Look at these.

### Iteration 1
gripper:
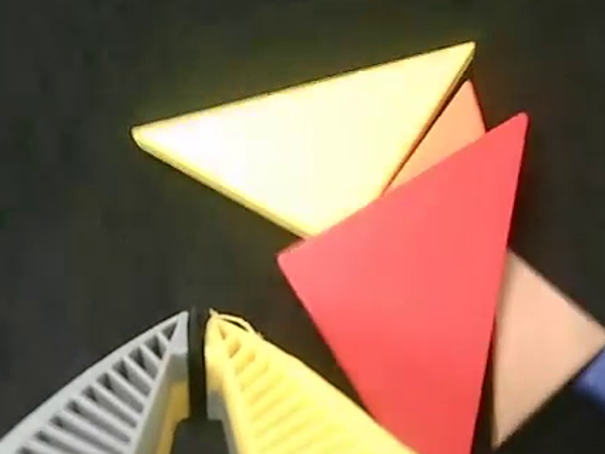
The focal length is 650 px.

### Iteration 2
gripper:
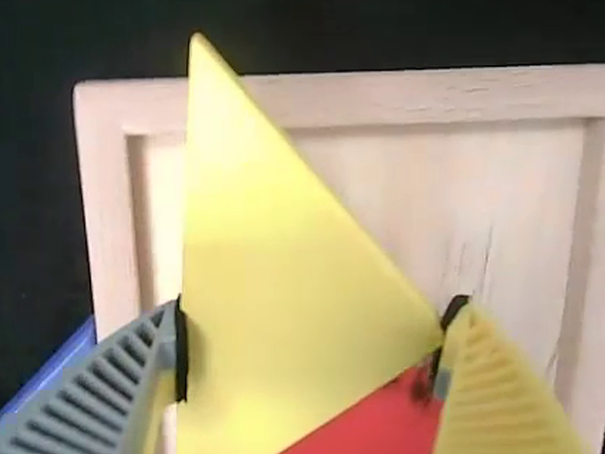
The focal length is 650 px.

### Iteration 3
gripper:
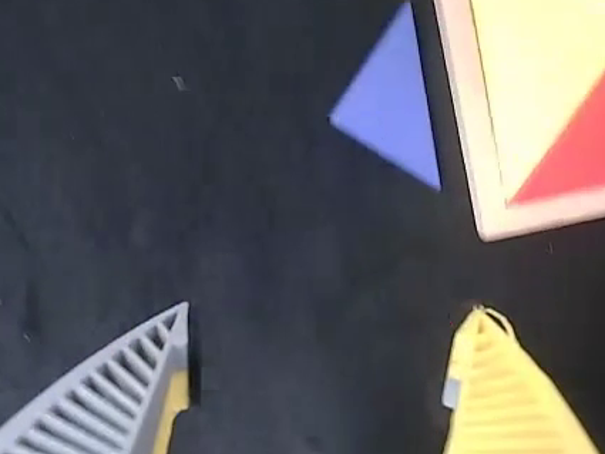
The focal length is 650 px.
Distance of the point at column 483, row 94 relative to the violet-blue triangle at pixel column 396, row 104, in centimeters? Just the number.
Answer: 2.9
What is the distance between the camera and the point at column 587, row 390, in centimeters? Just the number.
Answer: 26.6
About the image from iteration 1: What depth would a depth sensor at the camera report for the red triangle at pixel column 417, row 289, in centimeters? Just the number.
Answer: 14.3
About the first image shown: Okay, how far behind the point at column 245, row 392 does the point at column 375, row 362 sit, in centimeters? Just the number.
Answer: 3.3
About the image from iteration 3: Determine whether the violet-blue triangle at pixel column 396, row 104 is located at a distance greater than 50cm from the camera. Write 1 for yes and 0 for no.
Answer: 0
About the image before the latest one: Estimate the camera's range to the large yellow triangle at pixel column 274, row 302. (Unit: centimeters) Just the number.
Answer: 11.9
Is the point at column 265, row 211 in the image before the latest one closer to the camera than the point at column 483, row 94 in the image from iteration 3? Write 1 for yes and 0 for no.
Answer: 1
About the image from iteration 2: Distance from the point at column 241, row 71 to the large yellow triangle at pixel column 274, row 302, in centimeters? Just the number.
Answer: 4.9
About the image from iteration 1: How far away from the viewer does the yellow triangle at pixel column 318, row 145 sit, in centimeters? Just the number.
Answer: 17.0
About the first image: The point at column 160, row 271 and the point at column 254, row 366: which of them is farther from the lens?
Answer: point at column 160, row 271
